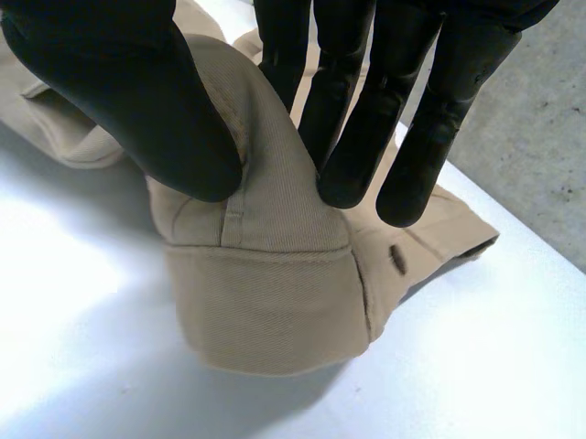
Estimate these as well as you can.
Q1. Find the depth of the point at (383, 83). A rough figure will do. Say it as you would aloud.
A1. Twelve centimetres.

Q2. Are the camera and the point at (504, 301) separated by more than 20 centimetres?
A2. Yep.

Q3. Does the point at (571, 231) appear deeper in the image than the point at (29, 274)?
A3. Yep.

